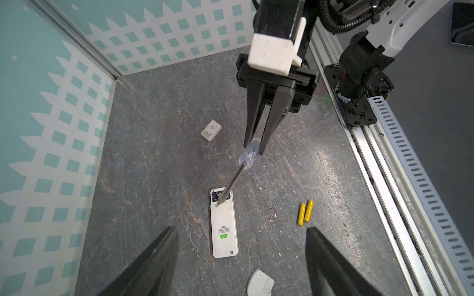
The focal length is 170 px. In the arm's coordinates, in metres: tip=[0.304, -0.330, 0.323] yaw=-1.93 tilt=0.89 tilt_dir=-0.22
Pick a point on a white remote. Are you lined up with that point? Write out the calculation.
White remote: pixel (223, 214)
Spot straight below the gripper: (261, 225)
Error right in the image ≈ -0.086 m
Error up in the image ≈ 0.023 m
Image right, in the arm's axes = (cos(yaw), sin(yaw)) = (cos(-1.93), sin(-1.93)) = (-0.352, -0.936)
Image up, in the arm's axes = (-sin(yaw), cos(yaw)) = (0.936, -0.352)
Move = error right · image right + error up · image up = -0.086 · (-0.352, -0.936) + 0.023 · (0.936, -0.352) = (0.052, 0.072) m
New position = tip + move = (0.304, -0.330) + (0.052, 0.072) = (0.356, -0.258) m
Distance to move = √(0.052² + 0.072²) = 0.089 m
Lined up (within 0.02 m)? 0.089 ≥ 0.02, so no
